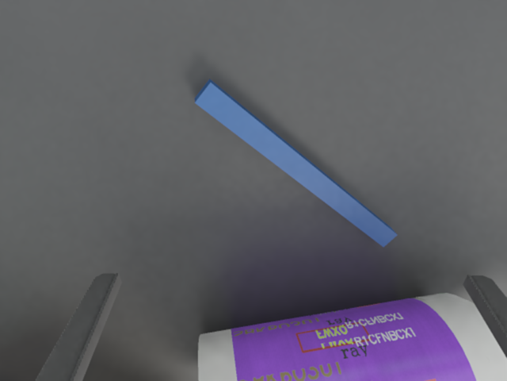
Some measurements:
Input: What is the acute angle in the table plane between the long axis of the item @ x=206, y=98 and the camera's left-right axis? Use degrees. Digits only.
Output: 41
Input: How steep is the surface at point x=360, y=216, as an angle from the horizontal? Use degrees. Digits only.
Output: 0
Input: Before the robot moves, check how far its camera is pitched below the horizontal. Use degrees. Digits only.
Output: 59
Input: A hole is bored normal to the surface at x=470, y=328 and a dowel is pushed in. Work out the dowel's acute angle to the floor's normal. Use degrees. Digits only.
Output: 85
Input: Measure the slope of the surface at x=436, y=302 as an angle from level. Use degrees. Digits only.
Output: 64
